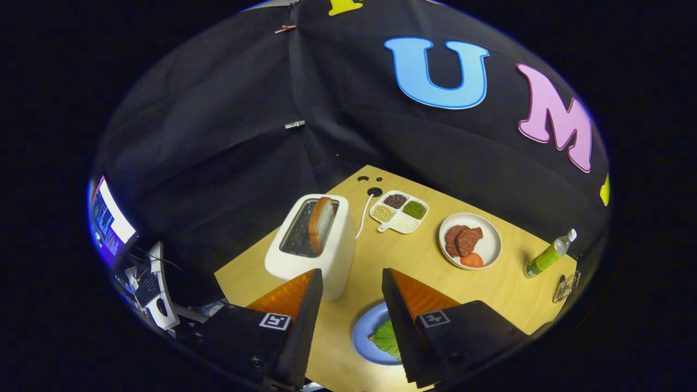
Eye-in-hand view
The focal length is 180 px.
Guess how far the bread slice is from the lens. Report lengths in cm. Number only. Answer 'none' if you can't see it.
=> 29.3
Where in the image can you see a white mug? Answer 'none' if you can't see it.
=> none
